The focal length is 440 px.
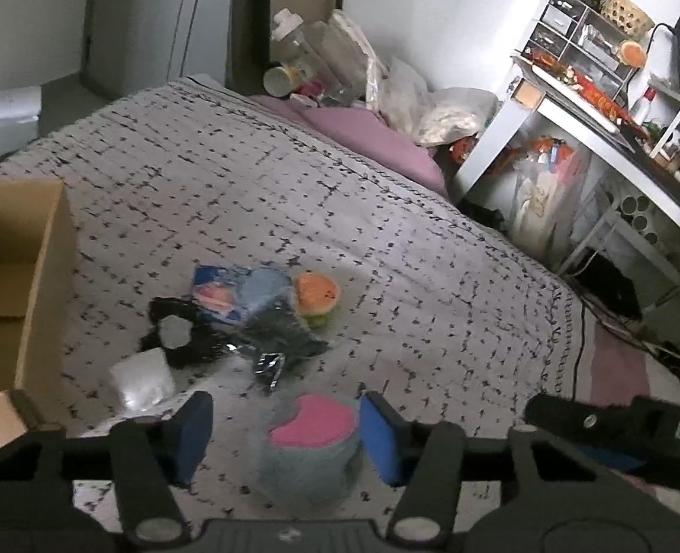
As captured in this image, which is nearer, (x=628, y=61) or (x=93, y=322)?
(x=93, y=322)

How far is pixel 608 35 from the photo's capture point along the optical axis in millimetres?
661

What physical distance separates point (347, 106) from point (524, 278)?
0.448m

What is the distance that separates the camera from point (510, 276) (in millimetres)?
568

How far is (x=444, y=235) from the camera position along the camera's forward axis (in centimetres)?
56.9

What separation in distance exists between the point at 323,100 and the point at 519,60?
0.379 m

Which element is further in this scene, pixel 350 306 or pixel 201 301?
pixel 350 306

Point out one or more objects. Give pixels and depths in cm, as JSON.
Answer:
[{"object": "patterned bedspread", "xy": [293, 184], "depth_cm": 53.7}, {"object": "cluttered white desk", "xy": [648, 137], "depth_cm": 73.2}, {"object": "blue packet", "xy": [228, 291], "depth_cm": 37.1}, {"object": "white pouch", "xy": [142, 378], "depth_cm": 28.0}, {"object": "pink pillow", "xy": [370, 137], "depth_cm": 70.5}, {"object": "orange-and-green plush", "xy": [318, 293], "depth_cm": 39.3}]

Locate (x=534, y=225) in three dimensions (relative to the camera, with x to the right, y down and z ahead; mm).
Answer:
(431, -115, 903)

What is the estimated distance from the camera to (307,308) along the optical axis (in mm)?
384

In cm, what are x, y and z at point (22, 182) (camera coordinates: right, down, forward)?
(-25.0, -7.9, 27.9)

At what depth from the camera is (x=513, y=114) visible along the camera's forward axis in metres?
0.580

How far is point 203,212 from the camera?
0.462 meters

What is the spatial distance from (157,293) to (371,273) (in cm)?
22.4

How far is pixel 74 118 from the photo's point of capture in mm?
1242

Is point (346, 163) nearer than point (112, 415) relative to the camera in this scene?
No

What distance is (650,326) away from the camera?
2.851ft

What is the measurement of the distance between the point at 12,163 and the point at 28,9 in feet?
3.593
